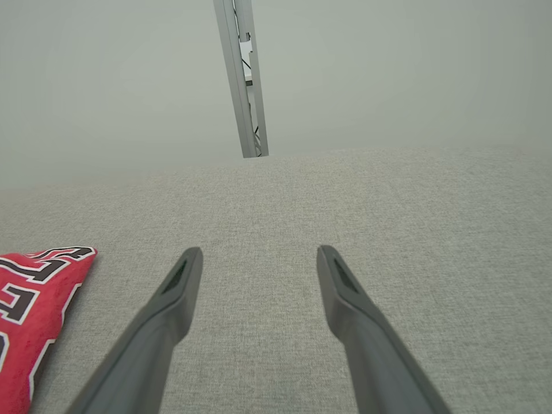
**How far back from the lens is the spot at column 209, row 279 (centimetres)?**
20.5

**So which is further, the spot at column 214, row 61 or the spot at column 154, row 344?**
spot at column 214, row 61

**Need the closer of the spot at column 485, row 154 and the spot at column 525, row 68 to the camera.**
spot at column 485, row 154

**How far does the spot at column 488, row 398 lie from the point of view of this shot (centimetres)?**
13.4

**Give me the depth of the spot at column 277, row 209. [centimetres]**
27.6

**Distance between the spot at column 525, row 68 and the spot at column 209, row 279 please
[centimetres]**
76.0

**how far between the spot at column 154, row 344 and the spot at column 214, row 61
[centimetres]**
64.2

